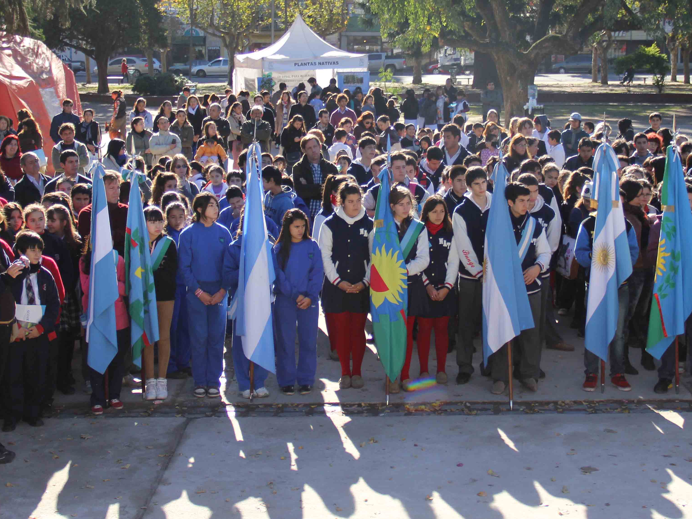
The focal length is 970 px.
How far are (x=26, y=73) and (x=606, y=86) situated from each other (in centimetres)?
3142

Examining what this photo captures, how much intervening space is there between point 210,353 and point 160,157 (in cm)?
622

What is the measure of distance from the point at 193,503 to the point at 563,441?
247cm

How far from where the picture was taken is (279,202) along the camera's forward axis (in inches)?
355

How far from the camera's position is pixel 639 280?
24.8 ft

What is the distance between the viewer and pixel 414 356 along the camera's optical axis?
8.46m

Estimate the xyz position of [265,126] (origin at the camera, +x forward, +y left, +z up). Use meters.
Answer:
(14.98, 1.24, 2.05)

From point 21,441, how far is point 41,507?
109 cm

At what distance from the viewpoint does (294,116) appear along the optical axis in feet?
51.7

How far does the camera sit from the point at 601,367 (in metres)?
7.46

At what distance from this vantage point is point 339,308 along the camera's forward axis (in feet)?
24.4

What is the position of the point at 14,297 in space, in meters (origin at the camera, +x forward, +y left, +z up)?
(6.34, 2.17, -0.25)

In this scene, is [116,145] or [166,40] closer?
[116,145]

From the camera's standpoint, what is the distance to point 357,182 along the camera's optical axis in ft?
29.8

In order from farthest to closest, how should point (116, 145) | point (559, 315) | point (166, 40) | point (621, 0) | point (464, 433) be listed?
point (166, 40) > point (621, 0) > point (116, 145) > point (559, 315) > point (464, 433)

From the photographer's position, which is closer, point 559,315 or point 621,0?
point 559,315

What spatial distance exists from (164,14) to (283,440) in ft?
133

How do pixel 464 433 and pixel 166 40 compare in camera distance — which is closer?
pixel 464 433

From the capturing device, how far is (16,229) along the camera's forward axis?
287 inches

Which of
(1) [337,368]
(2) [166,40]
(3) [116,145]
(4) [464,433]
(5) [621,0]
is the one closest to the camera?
(4) [464,433]

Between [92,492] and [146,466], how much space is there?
441 mm

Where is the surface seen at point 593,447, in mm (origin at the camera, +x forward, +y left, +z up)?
(6278, -1610, -1222)

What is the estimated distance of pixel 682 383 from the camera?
24.7 ft
